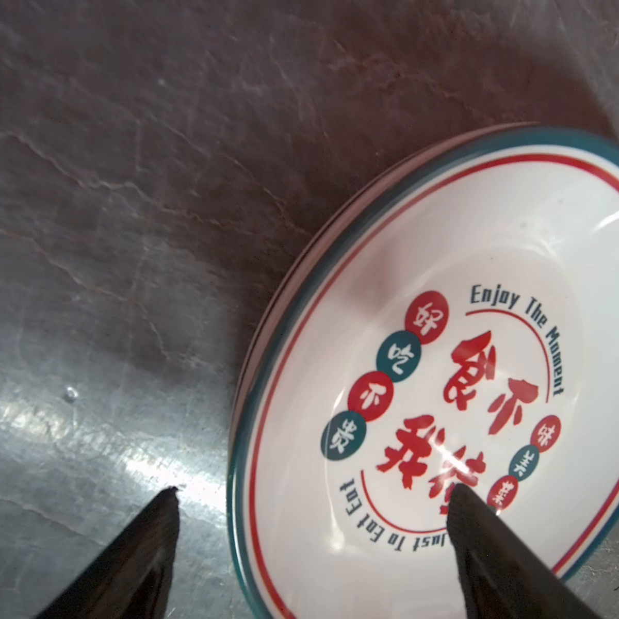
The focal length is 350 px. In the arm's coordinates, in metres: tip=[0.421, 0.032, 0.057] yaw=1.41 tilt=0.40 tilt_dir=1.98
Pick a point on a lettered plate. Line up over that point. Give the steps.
Lettered plate: at (470, 344)
Going straight down, the gripper lands at: (295, 460)
Gap right in the image ≈ 0.073 m
Gap up in the image ≈ 0.025 m
Image right, in the arm's axes = (cos(yaw), sin(yaw)) = (cos(1.41), sin(1.41)) = (0.160, 0.987)
Image up, in the arm's axes = (-sin(yaw), cos(yaw)) = (-0.987, 0.160)
Move = gap right · image right + gap up · image up = 0.073 · (0.160, 0.987) + 0.025 · (-0.987, 0.160) = (-0.013, 0.076) m
Target = tip + move = (0.421, 0.032) + (-0.013, 0.076) = (0.408, 0.108) m
Distance to move = √((-0.013)² + 0.076²) = 0.077 m
Already lined up (within 0.02 m)? 0.077 ≥ 0.02, so no
